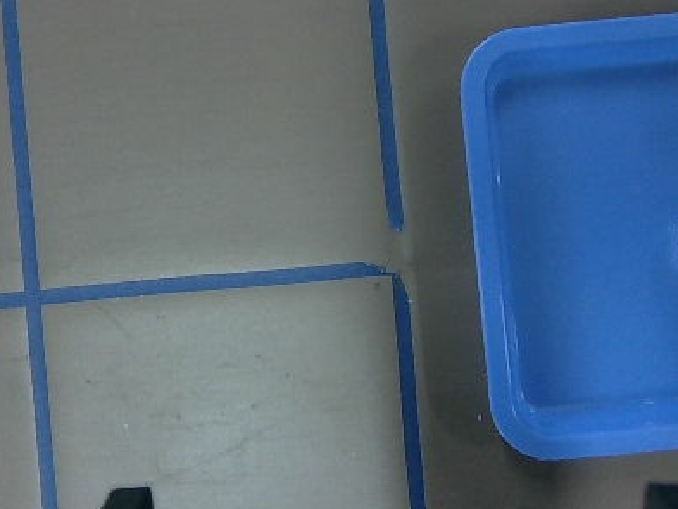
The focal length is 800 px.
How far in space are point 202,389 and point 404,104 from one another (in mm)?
228

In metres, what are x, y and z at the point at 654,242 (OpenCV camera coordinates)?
(0.206, -0.008, 0.519)

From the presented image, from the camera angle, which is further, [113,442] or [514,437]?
[113,442]

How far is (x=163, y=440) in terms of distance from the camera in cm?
53.2

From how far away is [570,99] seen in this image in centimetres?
51.4

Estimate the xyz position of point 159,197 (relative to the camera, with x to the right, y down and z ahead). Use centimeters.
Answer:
(-11.8, -3.7, 52.2)

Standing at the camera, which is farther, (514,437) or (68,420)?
(68,420)

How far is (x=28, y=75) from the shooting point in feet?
1.701

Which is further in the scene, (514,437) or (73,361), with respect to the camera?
(73,361)

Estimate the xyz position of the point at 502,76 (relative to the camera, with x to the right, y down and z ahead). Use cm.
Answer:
(10.6, -11.5, 50.9)

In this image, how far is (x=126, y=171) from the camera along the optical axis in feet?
1.711

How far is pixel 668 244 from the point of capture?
519mm

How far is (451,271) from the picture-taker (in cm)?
52.2

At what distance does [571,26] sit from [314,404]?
11.41 inches

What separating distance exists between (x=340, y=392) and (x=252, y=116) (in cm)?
18.9

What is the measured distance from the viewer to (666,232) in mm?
518

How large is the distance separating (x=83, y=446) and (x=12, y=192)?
0.173 meters

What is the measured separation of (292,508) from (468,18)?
13.39 inches

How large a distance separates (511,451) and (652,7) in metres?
0.304

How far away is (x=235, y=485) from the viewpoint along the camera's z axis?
0.533 m

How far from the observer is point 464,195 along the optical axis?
1.702ft
